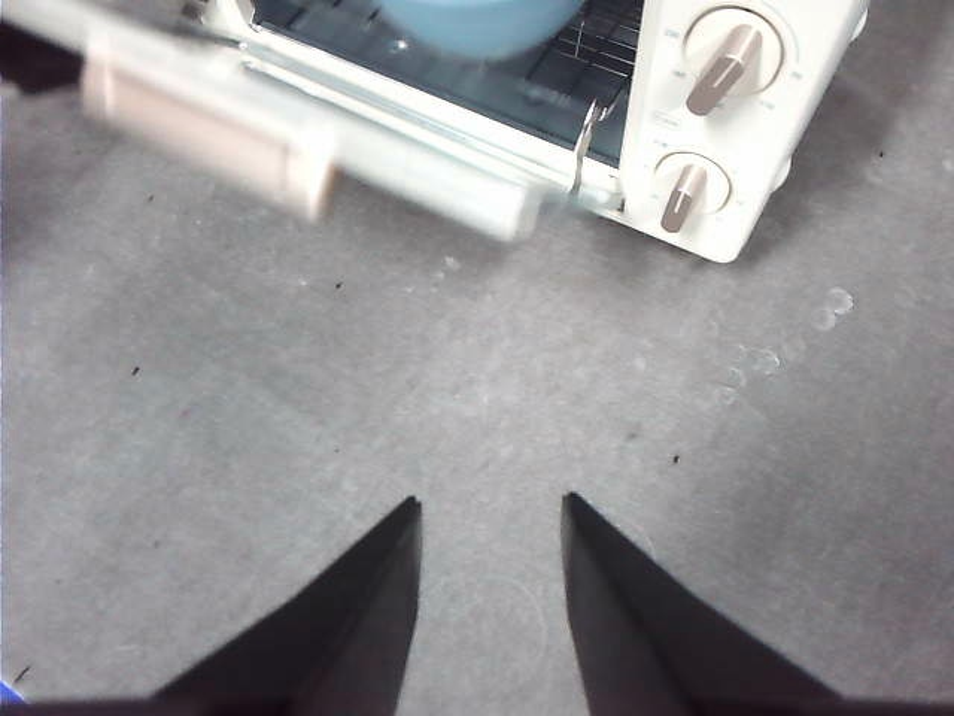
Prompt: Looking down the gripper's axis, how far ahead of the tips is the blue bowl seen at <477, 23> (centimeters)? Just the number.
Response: 21.1

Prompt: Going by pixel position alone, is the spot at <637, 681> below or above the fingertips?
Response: below

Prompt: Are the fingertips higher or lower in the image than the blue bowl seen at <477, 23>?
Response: lower

